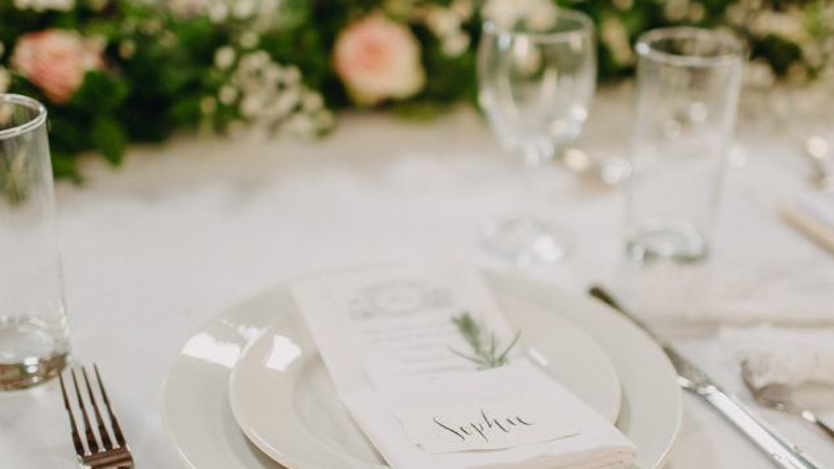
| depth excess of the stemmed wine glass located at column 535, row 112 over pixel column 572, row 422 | 30.5 cm |
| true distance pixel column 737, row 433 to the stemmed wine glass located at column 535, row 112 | 31.2 cm |
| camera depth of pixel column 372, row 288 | 84.6 cm |
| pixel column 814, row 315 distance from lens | 89.4 cm |
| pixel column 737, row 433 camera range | 78.6 cm |
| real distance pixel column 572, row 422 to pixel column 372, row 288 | 16.8 cm |
